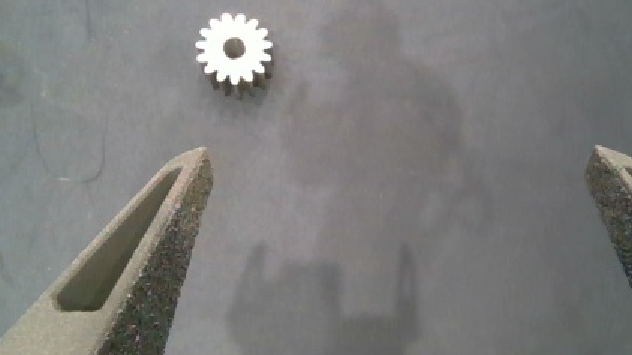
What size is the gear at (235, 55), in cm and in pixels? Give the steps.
Real size ≈ 5.2 cm
Edges: (235, 17), (235, 92)
Size in the image = 92 - 17 = 75 px
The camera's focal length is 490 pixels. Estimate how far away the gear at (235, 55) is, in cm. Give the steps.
Distance from the camera = focal length × real size / size in the image = 490 × 5.2 / 75 = 34.0 cm
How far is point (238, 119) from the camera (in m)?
0.353
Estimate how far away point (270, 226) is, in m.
0.346
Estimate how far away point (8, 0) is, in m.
0.344
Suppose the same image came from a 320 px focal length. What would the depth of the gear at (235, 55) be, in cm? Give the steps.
Distance from the camera = focal length × real size / size in the image = 320 × 5.2 / 75 = 22.2 cm
